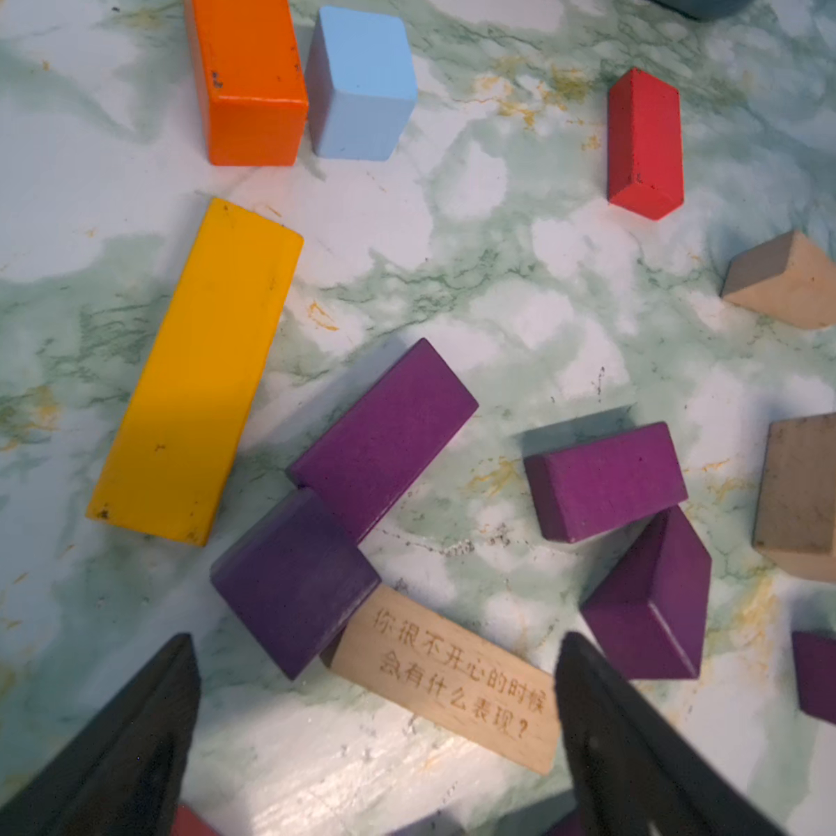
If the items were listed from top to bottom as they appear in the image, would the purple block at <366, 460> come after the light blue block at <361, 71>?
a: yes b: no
a
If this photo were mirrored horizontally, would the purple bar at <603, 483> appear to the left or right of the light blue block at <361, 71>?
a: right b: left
b
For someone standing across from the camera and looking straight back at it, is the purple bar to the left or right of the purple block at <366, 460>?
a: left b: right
a
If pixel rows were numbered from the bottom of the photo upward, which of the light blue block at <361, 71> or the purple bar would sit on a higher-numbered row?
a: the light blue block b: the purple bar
a
